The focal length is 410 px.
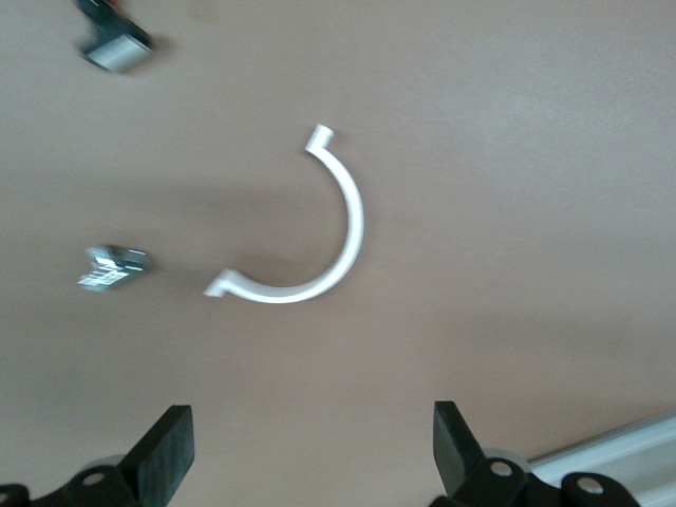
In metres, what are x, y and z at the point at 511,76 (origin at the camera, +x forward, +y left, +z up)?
(0.361, -0.151, 0.161)

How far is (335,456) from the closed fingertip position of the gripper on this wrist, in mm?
348

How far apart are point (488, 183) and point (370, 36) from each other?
0.17 m

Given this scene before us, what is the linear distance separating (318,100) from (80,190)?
0.25 metres

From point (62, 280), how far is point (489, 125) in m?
0.45

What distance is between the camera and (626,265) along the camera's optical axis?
15.86 inches

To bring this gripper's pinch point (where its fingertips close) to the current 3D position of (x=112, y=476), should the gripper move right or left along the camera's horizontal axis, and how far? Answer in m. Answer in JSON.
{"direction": "left", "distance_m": 0.049}

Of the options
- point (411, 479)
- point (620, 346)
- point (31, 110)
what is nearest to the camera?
point (31, 110)

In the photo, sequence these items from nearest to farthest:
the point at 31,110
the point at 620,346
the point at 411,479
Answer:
the point at 31,110 < the point at 620,346 < the point at 411,479

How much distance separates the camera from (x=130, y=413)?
46.0 cm

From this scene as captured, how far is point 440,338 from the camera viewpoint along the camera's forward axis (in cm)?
42.8

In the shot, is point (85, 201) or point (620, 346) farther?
point (620, 346)

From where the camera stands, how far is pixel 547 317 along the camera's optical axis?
419 millimetres

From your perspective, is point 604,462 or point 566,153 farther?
point 604,462

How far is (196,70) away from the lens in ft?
1.19

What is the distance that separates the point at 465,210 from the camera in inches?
15.46

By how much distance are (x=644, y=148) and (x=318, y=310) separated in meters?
0.34

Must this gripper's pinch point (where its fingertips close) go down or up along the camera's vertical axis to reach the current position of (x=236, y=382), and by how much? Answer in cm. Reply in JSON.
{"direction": "down", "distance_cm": 7.4}

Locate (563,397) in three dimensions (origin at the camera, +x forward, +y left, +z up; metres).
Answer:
(0.442, -0.242, -0.152)

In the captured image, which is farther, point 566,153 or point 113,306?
point 113,306

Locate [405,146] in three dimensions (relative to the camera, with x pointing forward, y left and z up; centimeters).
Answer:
(37.8, -5.9, 10.3)

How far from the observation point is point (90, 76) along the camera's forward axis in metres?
0.37

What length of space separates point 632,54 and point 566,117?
0.07 metres

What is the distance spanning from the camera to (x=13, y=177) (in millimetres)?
393

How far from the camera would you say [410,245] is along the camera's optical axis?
1.321 feet

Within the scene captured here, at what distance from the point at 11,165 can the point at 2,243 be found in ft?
0.27

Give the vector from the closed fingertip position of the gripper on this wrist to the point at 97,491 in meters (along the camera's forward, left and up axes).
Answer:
(-0.066, 0.049, 0.005)
